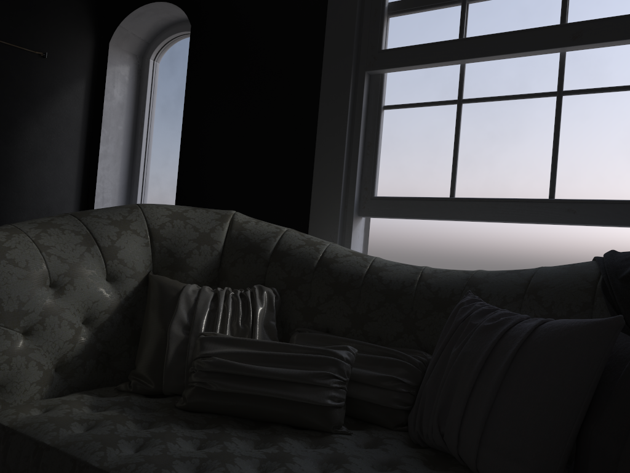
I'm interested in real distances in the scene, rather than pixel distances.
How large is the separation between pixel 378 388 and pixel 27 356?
1.12 m

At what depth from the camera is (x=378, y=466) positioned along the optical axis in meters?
1.41

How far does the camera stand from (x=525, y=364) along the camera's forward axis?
1337 mm

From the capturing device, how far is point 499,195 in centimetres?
241

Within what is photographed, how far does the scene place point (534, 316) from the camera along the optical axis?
168cm

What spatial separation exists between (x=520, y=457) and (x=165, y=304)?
4.18ft

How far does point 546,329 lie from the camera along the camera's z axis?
1.37m

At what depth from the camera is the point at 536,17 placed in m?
2.32

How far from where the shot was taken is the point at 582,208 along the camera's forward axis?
2208mm

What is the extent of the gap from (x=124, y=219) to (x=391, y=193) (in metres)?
1.26

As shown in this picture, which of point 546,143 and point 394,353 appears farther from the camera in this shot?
point 546,143

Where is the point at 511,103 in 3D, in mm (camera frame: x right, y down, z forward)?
(868, -637, 2409)

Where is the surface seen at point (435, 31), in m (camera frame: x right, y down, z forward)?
(0.56, -1.01, 2.56)

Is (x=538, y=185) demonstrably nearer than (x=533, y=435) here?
No

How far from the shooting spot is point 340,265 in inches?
84.1

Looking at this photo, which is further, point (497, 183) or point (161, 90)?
point (161, 90)

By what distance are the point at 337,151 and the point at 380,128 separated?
0.80 feet

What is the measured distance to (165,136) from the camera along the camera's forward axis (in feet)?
13.5

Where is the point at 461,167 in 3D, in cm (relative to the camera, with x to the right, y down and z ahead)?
(67, -37, 251)

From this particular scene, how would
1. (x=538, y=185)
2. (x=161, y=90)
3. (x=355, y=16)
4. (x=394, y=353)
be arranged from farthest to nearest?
(x=161, y=90) > (x=355, y=16) > (x=538, y=185) > (x=394, y=353)

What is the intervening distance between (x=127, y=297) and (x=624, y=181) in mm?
1988

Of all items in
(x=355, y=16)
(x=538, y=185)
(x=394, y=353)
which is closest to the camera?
(x=394, y=353)

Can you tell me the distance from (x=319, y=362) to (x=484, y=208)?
1178 mm
